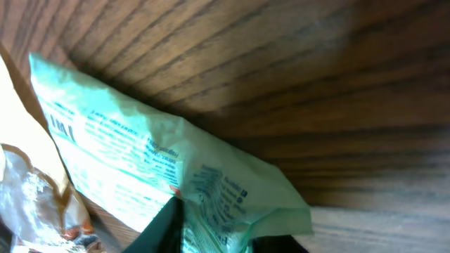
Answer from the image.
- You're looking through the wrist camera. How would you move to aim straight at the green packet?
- 3.1 cm to the left / 2.4 cm up
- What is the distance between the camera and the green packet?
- 8.7 cm
